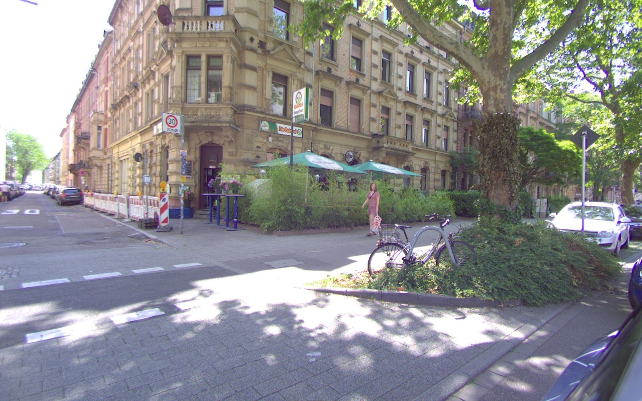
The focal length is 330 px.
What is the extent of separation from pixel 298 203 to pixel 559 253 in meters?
7.38

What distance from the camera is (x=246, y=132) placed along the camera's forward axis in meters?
16.0

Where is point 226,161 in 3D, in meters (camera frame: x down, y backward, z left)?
(-1.64, -16.00, 4.35)

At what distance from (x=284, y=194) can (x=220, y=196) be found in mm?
3794

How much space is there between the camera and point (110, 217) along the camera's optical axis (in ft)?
55.1

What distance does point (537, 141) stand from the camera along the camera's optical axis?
25940 mm

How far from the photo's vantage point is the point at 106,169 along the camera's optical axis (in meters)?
33.1

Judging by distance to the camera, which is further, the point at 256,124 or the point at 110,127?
the point at 110,127

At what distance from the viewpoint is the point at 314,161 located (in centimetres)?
1378

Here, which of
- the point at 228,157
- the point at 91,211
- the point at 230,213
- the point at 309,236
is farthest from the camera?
the point at 91,211

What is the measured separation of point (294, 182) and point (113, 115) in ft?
86.4

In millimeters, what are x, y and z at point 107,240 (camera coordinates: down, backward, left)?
(1225, -9663, 6090)

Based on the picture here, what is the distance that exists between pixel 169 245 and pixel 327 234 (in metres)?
4.84

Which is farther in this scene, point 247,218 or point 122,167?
point 122,167

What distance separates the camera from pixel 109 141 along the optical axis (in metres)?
32.1

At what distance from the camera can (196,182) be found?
16.3 metres

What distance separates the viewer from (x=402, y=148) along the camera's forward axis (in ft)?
74.7

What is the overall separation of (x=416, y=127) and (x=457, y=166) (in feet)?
22.3

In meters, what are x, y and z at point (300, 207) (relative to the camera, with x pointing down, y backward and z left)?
(0.34, -11.19, 0.55)

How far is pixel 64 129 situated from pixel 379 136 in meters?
85.8

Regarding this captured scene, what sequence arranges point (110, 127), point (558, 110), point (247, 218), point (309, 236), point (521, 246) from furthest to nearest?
point (558, 110)
point (110, 127)
point (247, 218)
point (309, 236)
point (521, 246)

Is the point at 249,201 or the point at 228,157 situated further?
the point at 228,157

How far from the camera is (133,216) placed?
46.4ft
